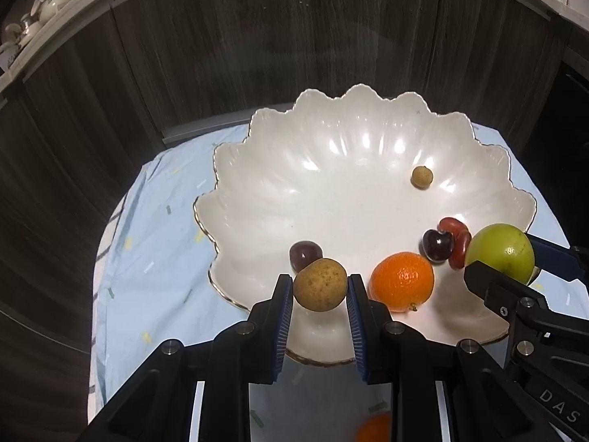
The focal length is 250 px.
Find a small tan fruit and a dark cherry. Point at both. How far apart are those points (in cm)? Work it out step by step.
Small tan fruit: at (321, 284), depth: about 10.9 cm
Dark cherry: at (303, 253), depth: about 18.5 cm
Gap in the image plane: about 1.3 cm
Depth gap = 18.5 - 10.9 = 7.6 cm
Distance = sqrt(gap in the image plane^2 + depth gap^2) = sqrt(1.3^2 + 7.6^2) = 7.7 cm
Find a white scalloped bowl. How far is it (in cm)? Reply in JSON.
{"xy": [323, 170], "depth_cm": 26.6}
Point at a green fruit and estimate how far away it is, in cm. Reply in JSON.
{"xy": [499, 245], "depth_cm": 11.2}
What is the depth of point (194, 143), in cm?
31.7
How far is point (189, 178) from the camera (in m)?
0.276
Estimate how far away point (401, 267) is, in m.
0.156
